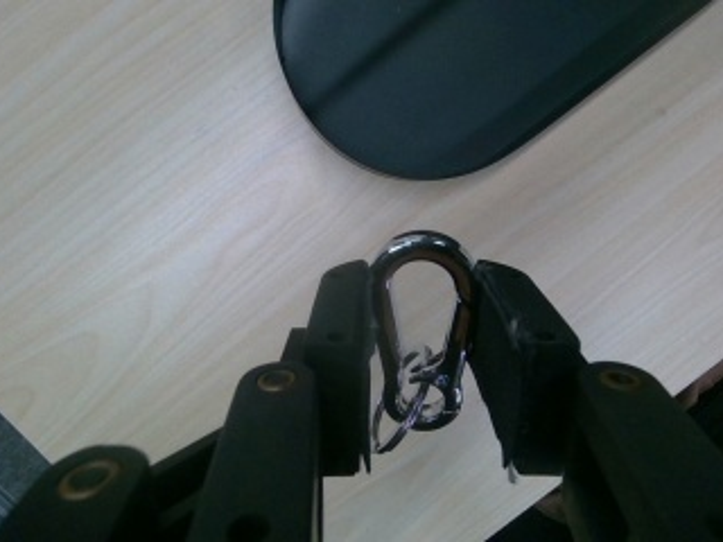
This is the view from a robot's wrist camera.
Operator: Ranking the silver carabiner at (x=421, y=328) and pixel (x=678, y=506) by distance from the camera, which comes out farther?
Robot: the silver carabiner at (x=421, y=328)
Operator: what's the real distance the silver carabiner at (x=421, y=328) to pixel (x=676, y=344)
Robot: 16.0 cm
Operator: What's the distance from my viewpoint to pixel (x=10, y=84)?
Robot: 25.8 cm
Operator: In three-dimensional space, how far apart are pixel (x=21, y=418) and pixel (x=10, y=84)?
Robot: 18.3 cm
